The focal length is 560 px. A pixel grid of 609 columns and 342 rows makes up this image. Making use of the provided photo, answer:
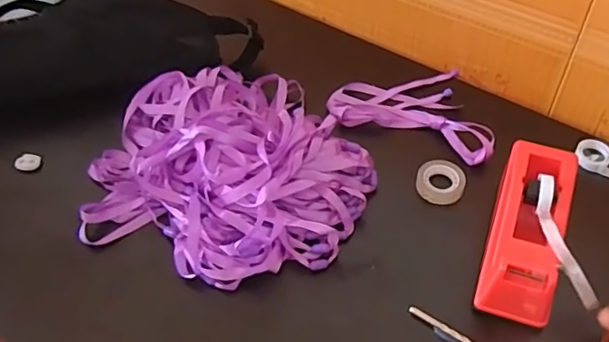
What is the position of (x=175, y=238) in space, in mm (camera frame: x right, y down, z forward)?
(-113, 61, 518)

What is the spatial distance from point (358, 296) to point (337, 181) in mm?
108

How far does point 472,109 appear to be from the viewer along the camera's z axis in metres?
0.674

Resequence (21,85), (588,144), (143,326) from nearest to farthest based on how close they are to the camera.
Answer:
(143,326) < (588,144) < (21,85)

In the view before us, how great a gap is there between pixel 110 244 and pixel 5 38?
0.291 meters

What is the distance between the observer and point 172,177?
1.776 feet

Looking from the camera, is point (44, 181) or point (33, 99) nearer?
point (44, 181)

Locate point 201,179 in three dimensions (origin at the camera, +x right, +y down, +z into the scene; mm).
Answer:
(-90, 8, 512)

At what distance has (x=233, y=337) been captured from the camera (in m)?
0.473

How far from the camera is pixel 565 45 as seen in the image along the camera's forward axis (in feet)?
1.857

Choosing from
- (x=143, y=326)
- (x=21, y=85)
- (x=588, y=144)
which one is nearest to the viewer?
(x=143, y=326)

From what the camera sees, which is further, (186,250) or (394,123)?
(394,123)

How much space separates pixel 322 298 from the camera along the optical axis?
483 mm

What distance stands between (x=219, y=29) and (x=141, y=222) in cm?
28.1

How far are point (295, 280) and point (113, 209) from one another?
0.185m

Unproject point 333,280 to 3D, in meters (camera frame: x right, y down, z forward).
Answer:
(0.027, 0.097, 0.493)

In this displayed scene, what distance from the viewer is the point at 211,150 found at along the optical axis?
522 millimetres

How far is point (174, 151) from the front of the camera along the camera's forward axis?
52.7 centimetres

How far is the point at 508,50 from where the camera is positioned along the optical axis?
61.6 centimetres

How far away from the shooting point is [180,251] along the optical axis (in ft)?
1.638

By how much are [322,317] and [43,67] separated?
0.435 m

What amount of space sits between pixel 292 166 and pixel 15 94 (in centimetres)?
35.2

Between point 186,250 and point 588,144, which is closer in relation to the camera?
point 186,250
